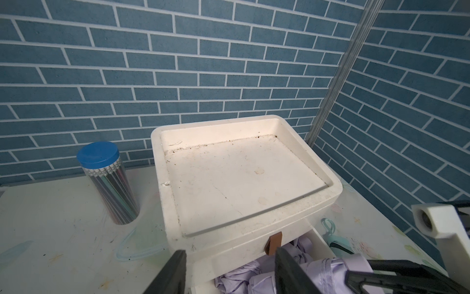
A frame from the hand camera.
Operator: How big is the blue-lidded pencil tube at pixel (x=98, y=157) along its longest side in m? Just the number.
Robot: 0.207
